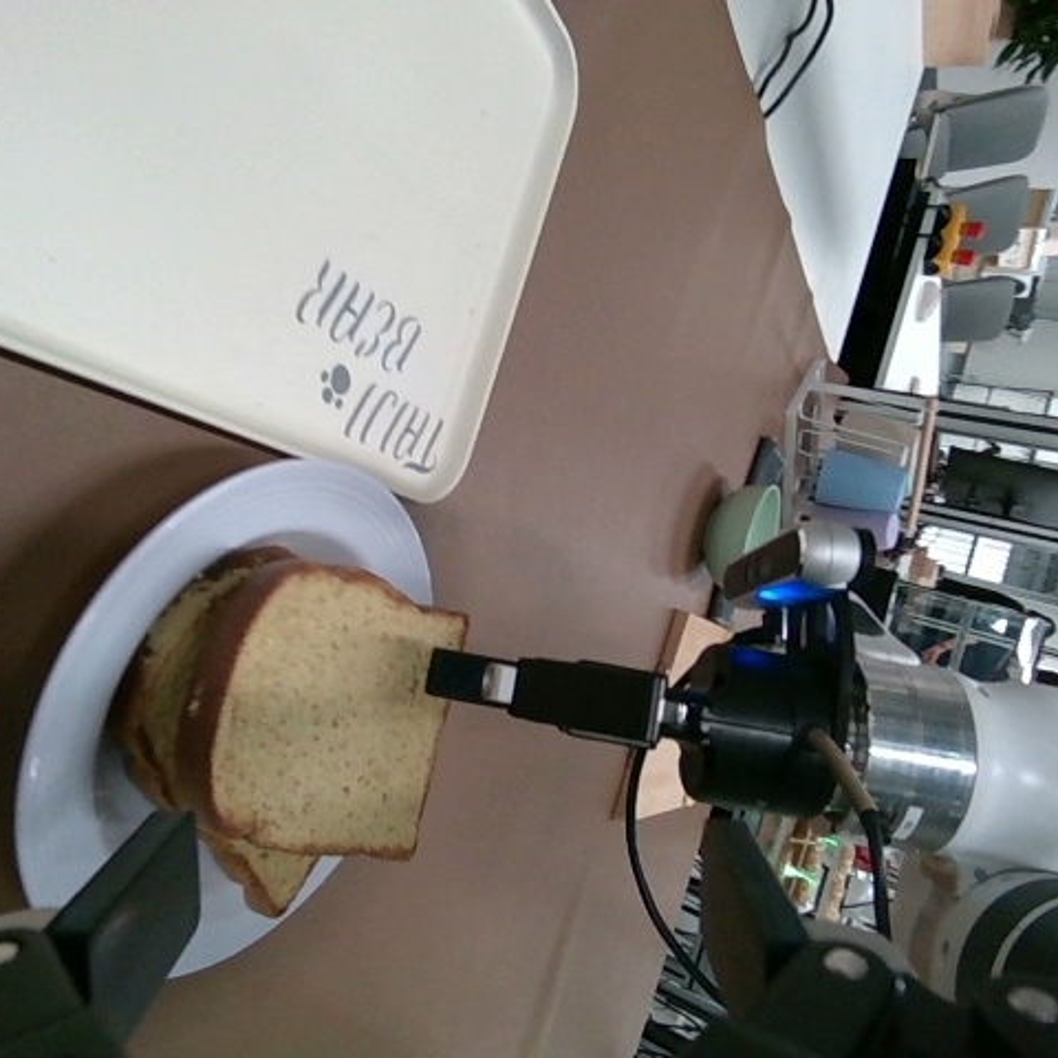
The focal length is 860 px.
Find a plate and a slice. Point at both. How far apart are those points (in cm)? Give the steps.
Plate: pixel (329, 512), depth ≈ 36.0 cm
Slice: pixel (309, 726), depth ≈ 32.0 cm
Offset across the image ≈ 8.1 cm
Depth offset = 36.0 - 32.0 = 4.0 cm
Distance = √(offset across the image² + depth offset²) = √(8.1² + 4.0²) = 9.0 cm
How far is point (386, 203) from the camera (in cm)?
38.4
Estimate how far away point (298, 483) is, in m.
0.338
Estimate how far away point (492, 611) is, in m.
0.570
